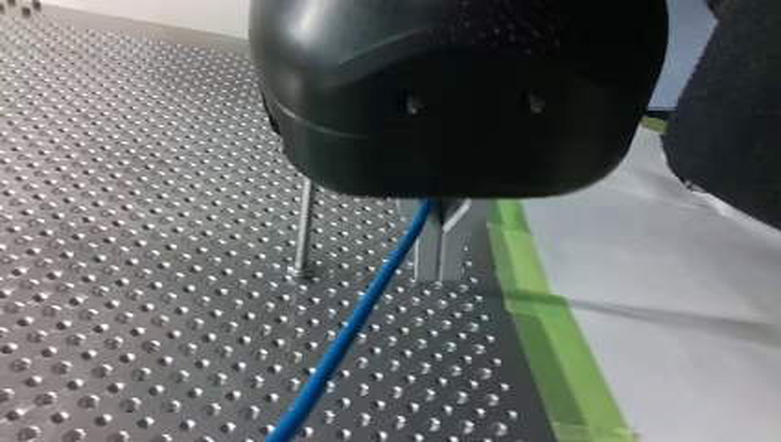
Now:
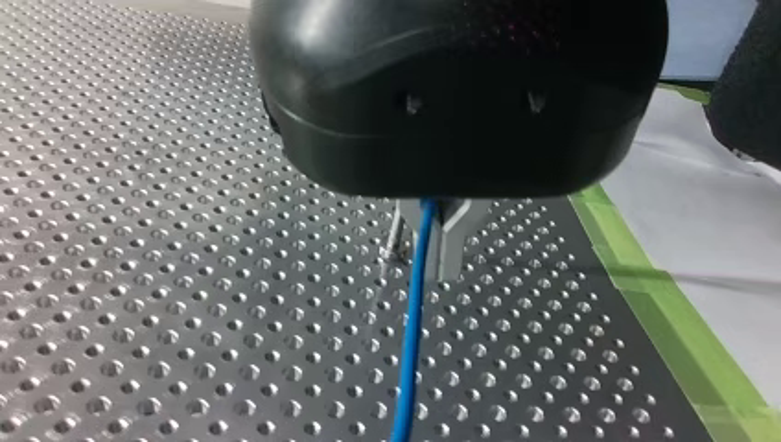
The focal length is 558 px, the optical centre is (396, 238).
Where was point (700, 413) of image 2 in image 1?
[557, 430]
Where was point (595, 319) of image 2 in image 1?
[479, 339]
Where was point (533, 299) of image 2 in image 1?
[424, 318]
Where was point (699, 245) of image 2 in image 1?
[608, 274]
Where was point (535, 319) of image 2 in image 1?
[420, 337]
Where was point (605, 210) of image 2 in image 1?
[519, 238]
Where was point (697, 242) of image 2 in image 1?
[608, 270]
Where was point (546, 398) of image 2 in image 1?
[410, 409]
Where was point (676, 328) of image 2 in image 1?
[558, 351]
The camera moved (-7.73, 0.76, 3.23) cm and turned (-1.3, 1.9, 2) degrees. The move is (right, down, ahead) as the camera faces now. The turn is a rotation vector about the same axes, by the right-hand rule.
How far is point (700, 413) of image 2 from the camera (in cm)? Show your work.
Same point in image 1: (557, 430)
Lens distortion: small
Without the rotation = (557, 430) rotated by (1.3, -1.9, -2) degrees = (542, 409)
Shift in x = 542 − 700 = -158 px
Pixels from centre = 542 − 396 = 146 px
Depth = (focal length × move right − pixels from centre × move ahead) ÷ shift = (558 × (-7.73) − 146 × 3.23) ÷ (-158) = (-4313.34 − 471.58) ÷ (-158) = -4784.92 ÷ (-158) = 30.3 cm
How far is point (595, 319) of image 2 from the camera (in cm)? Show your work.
Same point in image 1: (479, 339)
Lens distortion: small
Without the rotation = (479, 339) rotated by (1.3, -1.9, -2) degrees = (463, 323)
Shift in x = 463 − 595 = -132 px
Pixels from centre = 463 − 396 = 67 px
Depth = (focal length × move right − pixels from centre × move ahead) ÷ shift = (558 × (-7.73) − 67 × 3.23) ÷ (-132) = (-4313.34 − 216.41) ÷ (-132) = -4529.75 ÷ (-132) = 34.3 cm
